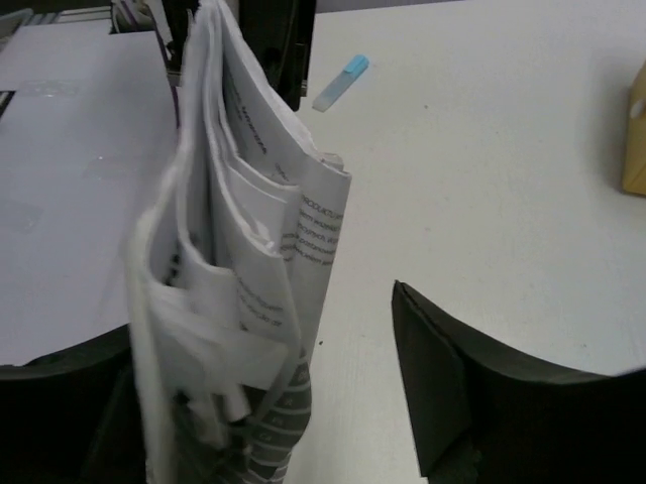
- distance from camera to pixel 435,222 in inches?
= 17.9
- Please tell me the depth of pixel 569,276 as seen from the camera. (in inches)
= 15.8
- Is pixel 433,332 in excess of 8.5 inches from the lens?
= No
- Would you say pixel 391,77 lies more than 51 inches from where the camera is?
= No
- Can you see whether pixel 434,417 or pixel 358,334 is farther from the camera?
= pixel 358,334
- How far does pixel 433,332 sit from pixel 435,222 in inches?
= 14.8
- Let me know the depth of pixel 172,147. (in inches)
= 22.9
